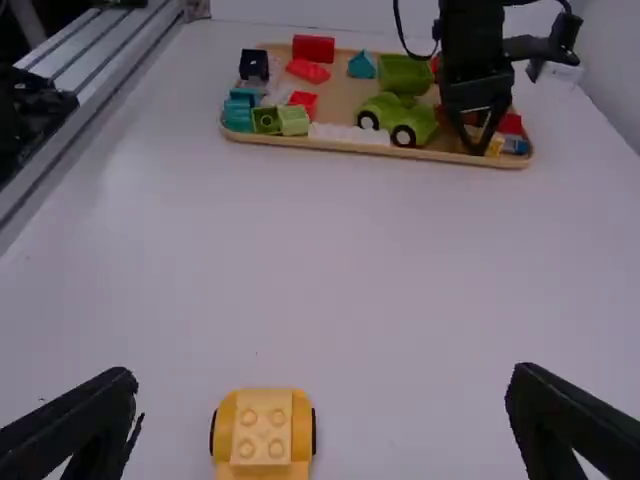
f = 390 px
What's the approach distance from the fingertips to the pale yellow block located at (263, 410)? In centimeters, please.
~8.6 cm
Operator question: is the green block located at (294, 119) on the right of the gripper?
no
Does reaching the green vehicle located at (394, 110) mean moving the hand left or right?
right
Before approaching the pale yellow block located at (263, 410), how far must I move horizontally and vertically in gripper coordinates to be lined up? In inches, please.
left: 1.3 in, down: 4.2 in
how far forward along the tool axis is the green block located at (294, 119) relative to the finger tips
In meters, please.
~0.397 m
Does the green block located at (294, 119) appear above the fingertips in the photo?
yes
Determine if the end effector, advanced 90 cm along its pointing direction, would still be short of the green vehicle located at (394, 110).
no
